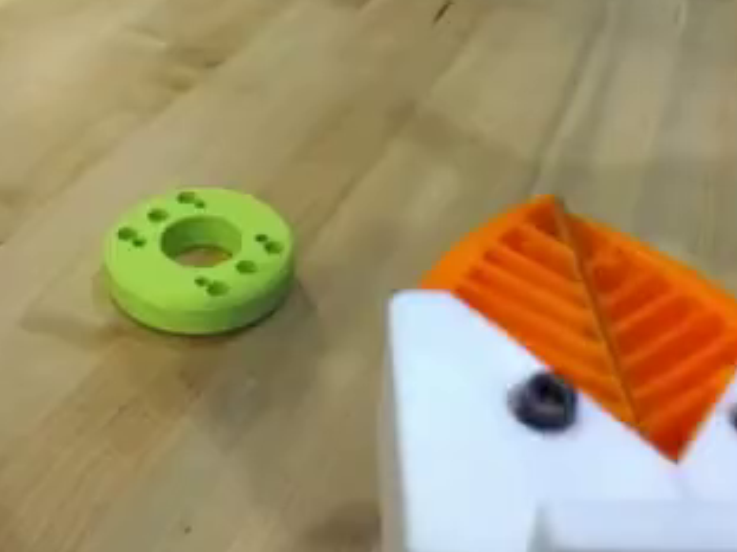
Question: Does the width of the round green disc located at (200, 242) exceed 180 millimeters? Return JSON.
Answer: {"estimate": false}

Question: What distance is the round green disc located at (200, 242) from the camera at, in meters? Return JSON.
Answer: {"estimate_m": 0.419}

